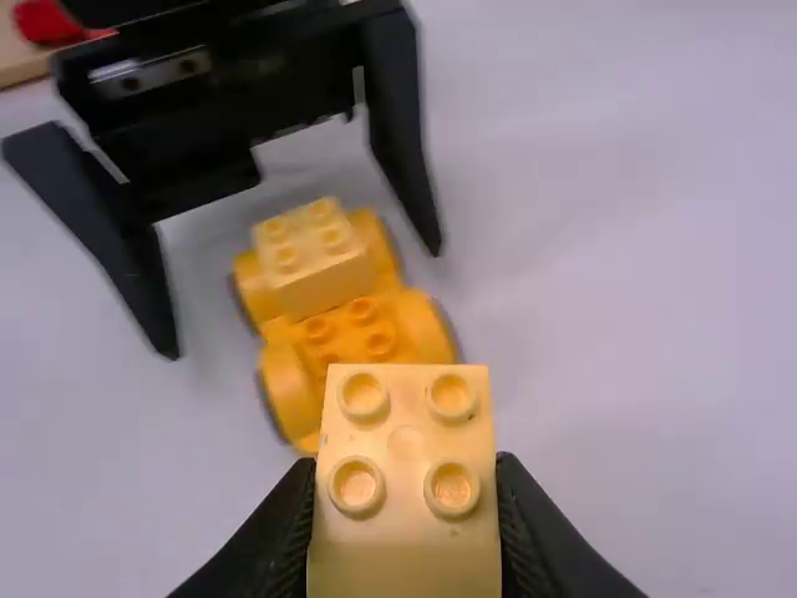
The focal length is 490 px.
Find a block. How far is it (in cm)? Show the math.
Pixel: (405, 516)
Edge pixels: (316, 480), (495, 480)
Size in the image = 495 - 316 = 179 px
Physical size ~ 3.1 cm
Distance = focal length * physical size / size in the image = 490 * 3.1 / 179 = 8.5 cm
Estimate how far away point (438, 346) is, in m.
0.148
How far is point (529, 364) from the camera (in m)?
0.169
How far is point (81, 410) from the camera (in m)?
0.183
